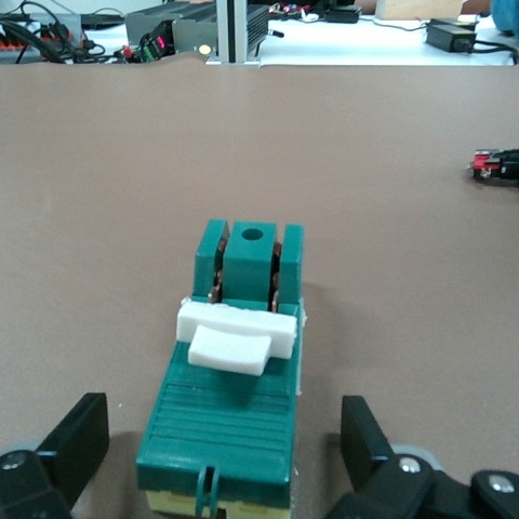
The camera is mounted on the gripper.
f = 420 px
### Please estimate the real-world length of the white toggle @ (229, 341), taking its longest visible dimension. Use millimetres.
I'd say 38 millimetres.

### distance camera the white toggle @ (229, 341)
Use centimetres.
The white toggle @ (229, 341) sits about 12.9 centimetres away.

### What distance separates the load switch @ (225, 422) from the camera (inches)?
Maybe 4.8 inches.

